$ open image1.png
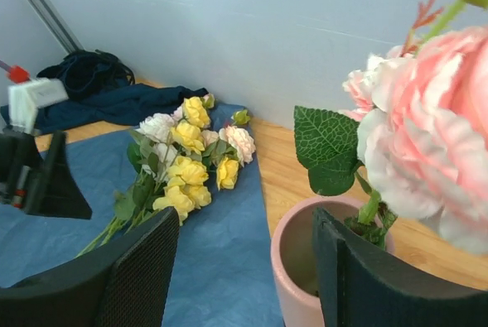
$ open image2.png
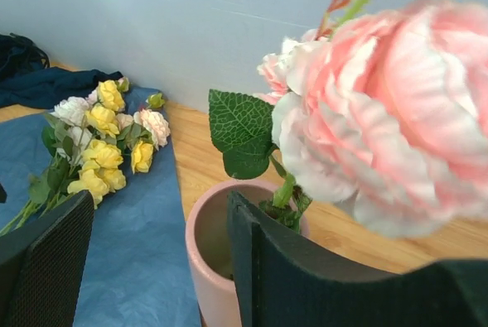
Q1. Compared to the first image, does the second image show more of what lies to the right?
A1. yes

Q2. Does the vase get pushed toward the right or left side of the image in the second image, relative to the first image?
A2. left

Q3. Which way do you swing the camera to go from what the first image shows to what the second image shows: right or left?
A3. right

